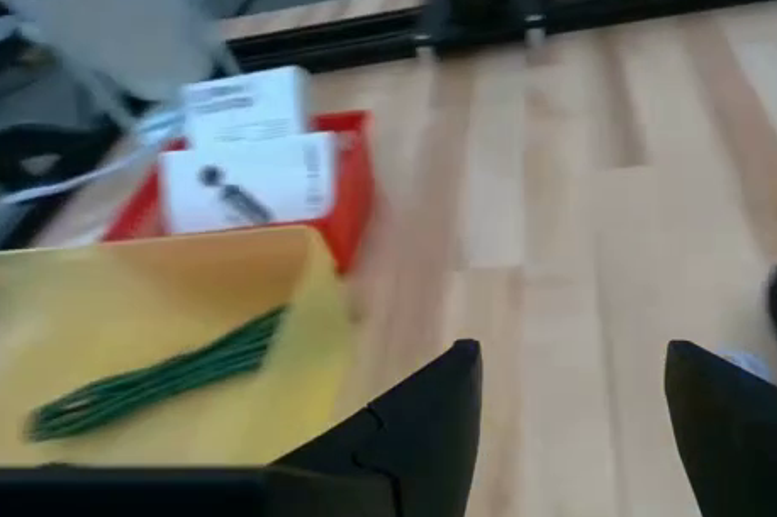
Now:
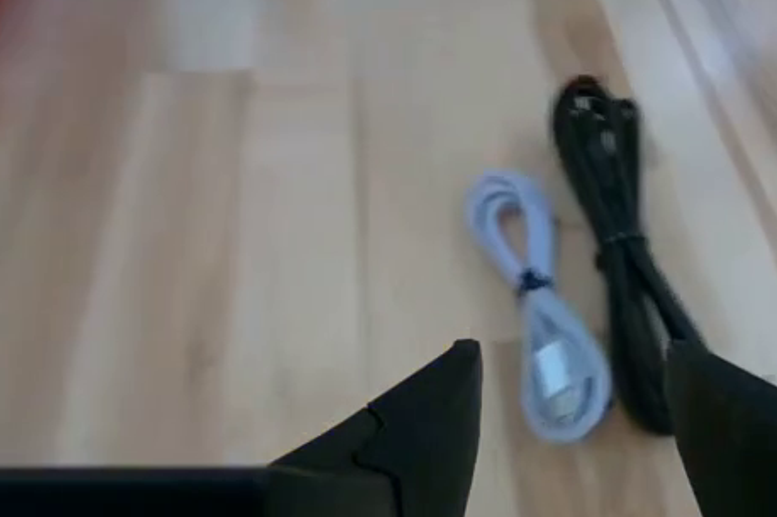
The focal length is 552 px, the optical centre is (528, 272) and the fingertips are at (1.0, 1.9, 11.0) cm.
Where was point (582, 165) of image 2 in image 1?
out of view
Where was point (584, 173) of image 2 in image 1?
out of view
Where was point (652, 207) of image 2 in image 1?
out of view
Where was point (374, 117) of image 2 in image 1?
[615, 301]
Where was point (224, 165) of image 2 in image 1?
[508, 344]
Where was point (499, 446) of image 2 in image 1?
out of view
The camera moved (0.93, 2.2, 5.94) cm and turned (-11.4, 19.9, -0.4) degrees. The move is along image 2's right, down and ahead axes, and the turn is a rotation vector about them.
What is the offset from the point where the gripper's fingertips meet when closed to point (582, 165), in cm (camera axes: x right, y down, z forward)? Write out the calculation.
Same point in image 1: out of view, so can't triangulate
Depth by eye ≈ 21.4 cm
Right of the camera = (x - centre x) * depth / focal length = (582 - 528) * 21.4 / 552 = 2.1 cm
Down from the camera = (y - centre y) * depth / focal length = (165 - 272) * 21.4 / 552 = -4.1 cm
Offset = (right, down, depth) - fingertips = (2.1, -4.1, 21.4) - (1.0, 1.9, 11.0) = (1.1, -6.0, 10.4) cm
Between the fingers? no
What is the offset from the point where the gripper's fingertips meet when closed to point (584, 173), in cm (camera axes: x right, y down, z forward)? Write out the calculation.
Same point in image 1: out of view, so can't triangulate
Depth by eye ≈ 21.2 cm
Right of the camera = (x - centre x) * depth / focal length = (584 - 528) * 21.2 / 552 = 2.2 cm
Down from the camera = (y - centre y) * depth / focal length = (173 - 272) * 21.2 / 552 = -3.8 cm
Offset = (right, down, depth) - fingertips = (2.2, -3.8, 21.2) - (1.0, 1.9, 11.0) = (1.2, -5.7, 10.2) cm
Between the fingers? no
